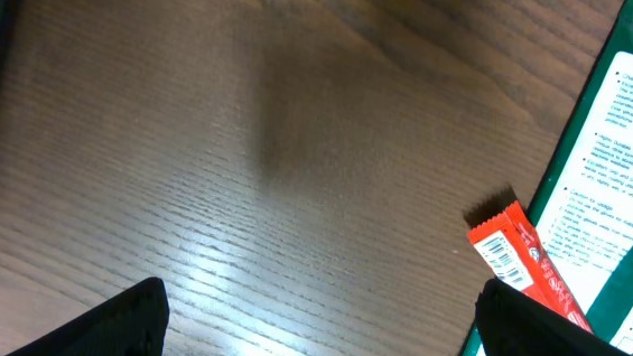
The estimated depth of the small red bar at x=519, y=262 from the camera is 19 cm.
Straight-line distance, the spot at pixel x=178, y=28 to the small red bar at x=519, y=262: 21 cm.
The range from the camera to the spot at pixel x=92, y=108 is 19 cm.
